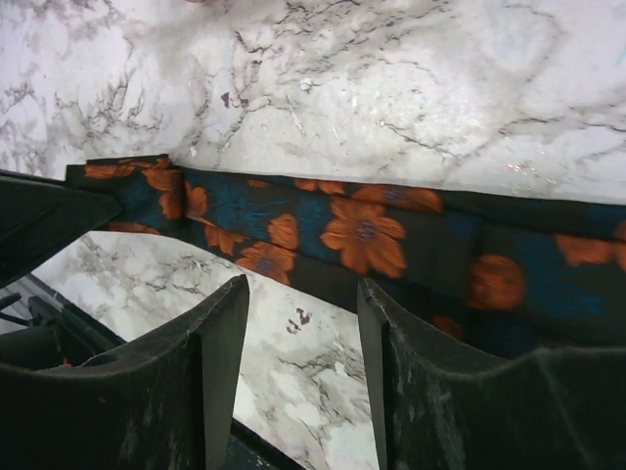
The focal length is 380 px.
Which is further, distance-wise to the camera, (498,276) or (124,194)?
(124,194)

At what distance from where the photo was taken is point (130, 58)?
0.950ft

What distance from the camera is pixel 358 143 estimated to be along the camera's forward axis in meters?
0.177

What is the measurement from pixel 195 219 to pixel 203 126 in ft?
0.196

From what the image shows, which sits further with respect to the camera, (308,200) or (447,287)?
(308,200)

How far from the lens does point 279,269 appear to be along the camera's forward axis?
0.209 metres

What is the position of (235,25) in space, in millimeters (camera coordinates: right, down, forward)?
(-46, -121, 217)

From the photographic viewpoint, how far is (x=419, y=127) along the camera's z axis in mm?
159

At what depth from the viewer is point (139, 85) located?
28.6 cm

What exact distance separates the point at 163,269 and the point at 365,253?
0.189 metres

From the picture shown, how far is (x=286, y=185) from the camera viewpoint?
19.8 cm

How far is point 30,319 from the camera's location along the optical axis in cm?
48.1

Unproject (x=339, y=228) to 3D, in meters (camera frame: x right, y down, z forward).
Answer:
(0.011, -0.004, 0.174)

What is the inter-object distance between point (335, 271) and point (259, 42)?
0.430ft

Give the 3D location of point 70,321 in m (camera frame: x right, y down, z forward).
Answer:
(-0.274, 0.094, 0.424)

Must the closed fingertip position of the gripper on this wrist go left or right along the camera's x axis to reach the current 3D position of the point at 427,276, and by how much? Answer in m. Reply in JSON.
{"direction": "right", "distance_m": 0.050}

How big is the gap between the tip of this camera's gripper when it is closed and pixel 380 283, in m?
0.037

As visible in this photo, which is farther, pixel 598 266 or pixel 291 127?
pixel 291 127

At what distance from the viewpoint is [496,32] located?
0.137 meters

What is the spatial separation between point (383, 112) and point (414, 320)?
0.103 metres

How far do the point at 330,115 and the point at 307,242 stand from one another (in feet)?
0.205

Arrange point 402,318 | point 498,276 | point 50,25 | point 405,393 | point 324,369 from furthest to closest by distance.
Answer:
1. point 50,25
2. point 324,369
3. point 498,276
4. point 402,318
5. point 405,393

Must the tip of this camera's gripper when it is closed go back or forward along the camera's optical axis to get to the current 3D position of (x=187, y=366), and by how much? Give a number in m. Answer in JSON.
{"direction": "back", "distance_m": 0.067}

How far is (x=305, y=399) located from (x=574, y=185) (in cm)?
17.0

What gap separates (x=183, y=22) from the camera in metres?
0.246

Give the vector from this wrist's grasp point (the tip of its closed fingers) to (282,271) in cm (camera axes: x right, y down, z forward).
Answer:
(-1.2, -0.1, 5.9)

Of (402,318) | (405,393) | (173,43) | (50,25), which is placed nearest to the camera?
(405,393)
